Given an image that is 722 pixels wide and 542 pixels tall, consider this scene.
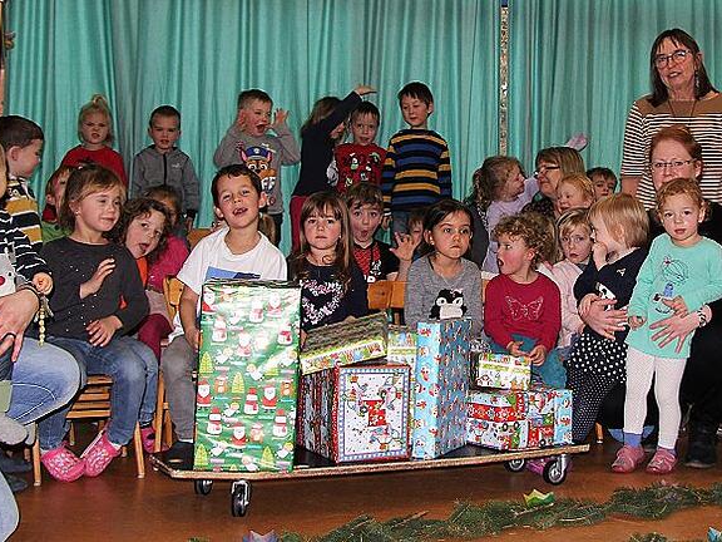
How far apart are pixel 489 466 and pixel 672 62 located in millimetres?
1798

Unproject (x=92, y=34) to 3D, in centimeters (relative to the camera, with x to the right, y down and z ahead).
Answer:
(-162, -143, 719)

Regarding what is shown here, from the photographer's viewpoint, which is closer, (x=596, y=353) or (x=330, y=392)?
(x=330, y=392)

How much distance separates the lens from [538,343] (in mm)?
4677

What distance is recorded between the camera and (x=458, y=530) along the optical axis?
335 cm

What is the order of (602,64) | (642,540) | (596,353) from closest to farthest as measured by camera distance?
1. (642,540)
2. (596,353)
3. (602,64)

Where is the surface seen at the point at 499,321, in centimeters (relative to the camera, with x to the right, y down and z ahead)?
(56, 20, 474)

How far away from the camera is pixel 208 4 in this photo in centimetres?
737

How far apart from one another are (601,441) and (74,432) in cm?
227

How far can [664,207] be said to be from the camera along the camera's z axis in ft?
14.2

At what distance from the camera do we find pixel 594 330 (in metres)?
4.51

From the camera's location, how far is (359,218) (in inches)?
221

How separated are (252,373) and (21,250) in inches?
29.5

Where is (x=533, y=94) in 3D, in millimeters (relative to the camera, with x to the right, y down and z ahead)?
(1190, -1216, 8119)

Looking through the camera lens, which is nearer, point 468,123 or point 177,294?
point 177,294

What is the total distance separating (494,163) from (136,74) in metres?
2.28

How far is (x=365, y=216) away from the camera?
5628 millimetres

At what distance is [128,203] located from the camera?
16.6 ft

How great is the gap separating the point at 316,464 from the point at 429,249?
64.3 inches

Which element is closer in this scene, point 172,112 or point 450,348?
point 450,348

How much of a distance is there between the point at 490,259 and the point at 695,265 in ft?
6.34

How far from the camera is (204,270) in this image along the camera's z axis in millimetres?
4285

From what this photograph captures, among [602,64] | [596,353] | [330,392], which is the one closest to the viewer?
[330,392]
